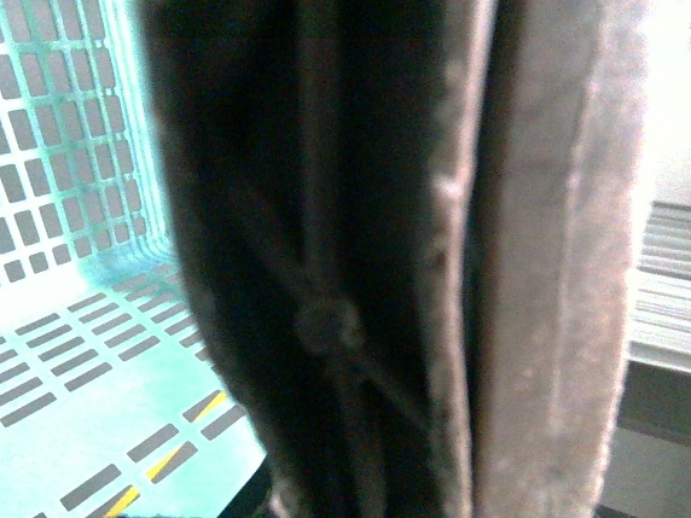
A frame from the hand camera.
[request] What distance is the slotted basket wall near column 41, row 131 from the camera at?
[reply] 264 millimetres
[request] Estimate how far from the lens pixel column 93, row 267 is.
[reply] 310 millimetres
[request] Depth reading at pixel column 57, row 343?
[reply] 264 millimetres
